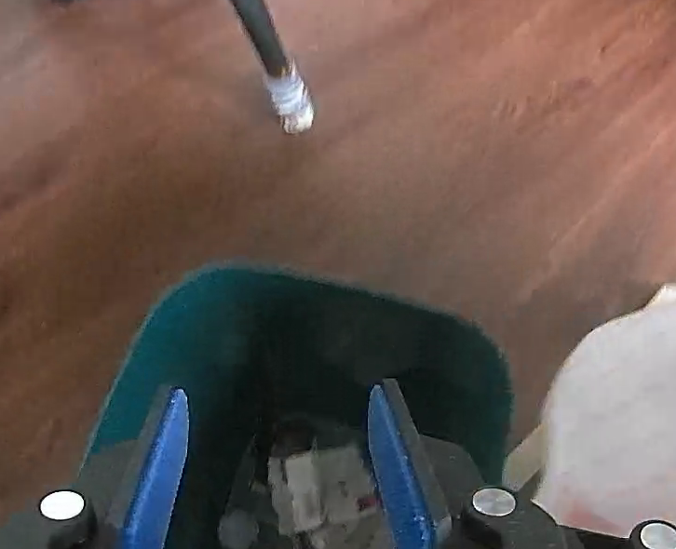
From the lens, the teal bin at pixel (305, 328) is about 15.8 inches away.
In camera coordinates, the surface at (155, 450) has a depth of 3.7 inches.
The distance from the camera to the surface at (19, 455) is 22.3 inches.
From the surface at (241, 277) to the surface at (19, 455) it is 16.9 inches.
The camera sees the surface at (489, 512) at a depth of 2.9 inches.
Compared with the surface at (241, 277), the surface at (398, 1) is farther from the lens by 21.4 inches.
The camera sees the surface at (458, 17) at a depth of 34.3 inches.
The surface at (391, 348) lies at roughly 15.2 inches from the camera.
